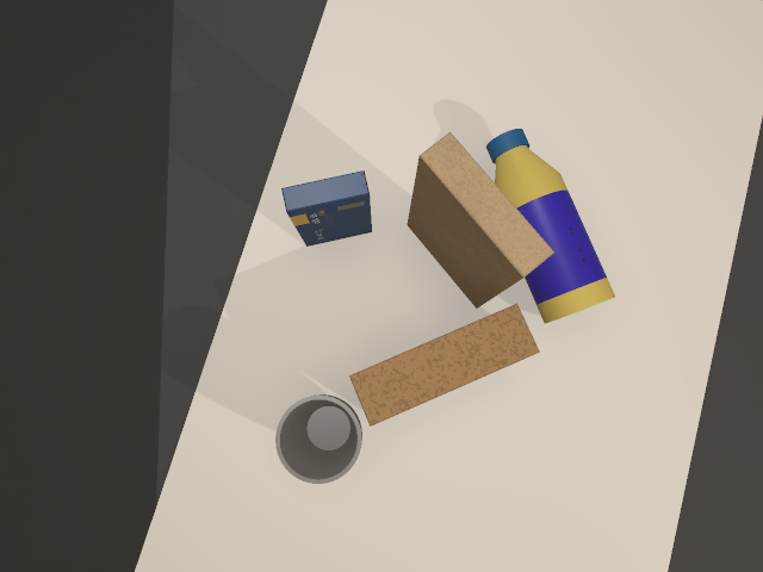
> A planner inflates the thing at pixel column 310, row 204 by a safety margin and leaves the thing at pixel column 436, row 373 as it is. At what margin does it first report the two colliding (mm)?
Around 98 mm
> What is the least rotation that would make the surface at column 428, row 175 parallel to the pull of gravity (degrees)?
Around 1°
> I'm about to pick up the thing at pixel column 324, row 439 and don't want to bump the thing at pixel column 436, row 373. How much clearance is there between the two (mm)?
Around 6 mm
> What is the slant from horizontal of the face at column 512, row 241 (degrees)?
Around 0°
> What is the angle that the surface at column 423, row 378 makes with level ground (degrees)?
Around 0°
